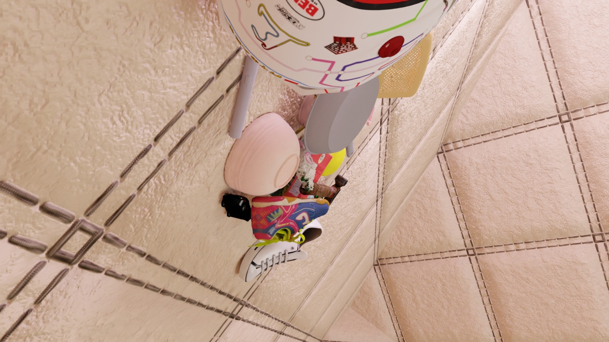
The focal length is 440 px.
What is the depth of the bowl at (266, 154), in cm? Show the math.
Opposite edges: (262, 114), (262, 196)
True span ≈ 14.0 cm
Span in the image = 196 - 114 = 82 px
Distance from the camera = focal length · true span / span in the image = 440 · 14.0 / 82 = 75.1 cm
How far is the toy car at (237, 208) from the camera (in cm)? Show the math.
Opposite edges: (221, 206), (250, 206)
True span ≈ 5.2 cm
Span in the image = 250 - 221 = 29 px
Distance from the camera = focal length · true span / span in the image = 440 · 5.2 / 29 = 78.9 cm
